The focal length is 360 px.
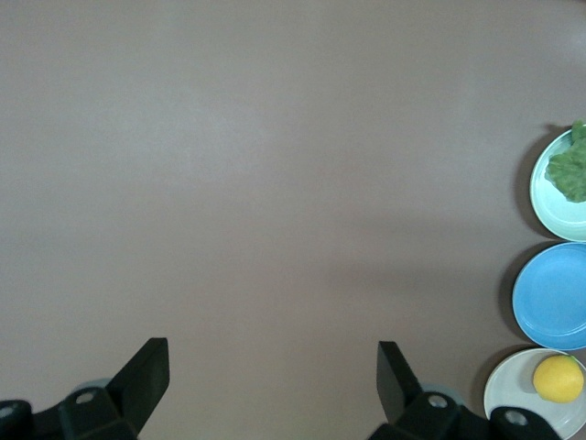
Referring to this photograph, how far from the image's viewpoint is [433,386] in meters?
0.664

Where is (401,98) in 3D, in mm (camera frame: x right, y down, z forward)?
(178, -212, 597)

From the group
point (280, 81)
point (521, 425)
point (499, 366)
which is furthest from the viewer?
point (499, 366)

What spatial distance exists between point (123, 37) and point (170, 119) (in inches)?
6.09

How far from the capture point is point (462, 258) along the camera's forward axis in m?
0.632

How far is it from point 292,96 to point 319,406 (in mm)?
570

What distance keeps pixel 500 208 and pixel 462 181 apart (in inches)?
3.31

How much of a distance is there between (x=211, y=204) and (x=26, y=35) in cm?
41.5

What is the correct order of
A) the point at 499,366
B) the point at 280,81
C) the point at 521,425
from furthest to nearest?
the point at 499,366 → the point at 280,81 → the point at 521,425

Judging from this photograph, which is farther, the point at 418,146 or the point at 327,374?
the point at 327,374

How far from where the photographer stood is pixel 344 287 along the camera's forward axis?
64.2 centimetres

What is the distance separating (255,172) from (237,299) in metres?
0.231

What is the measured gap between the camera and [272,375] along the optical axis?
2.187 feet

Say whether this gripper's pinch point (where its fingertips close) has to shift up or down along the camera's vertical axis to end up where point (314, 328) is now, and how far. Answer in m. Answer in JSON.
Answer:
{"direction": "down", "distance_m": 0.130}

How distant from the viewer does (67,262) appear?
25.34 inches

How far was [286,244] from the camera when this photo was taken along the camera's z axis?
2.078ft

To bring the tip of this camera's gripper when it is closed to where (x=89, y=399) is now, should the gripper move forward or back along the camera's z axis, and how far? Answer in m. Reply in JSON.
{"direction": "back", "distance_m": 0.061}

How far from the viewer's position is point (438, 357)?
0.657 meters

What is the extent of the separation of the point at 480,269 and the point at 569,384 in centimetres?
23.7

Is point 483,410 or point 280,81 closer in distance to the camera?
point 280,81

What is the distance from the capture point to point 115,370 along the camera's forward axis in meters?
0.670

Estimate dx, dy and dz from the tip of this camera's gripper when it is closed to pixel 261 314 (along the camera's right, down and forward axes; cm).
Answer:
(-5.3, 10.4, 48.7)

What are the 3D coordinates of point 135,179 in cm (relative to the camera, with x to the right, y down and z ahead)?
(-28.1, -7.9, 62.1)

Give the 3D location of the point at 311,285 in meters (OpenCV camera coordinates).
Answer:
(0.029, 0.111, 0.643)

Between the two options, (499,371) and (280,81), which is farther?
(499,371)

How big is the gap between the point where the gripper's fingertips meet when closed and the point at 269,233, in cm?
47.0

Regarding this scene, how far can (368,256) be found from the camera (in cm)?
63.4
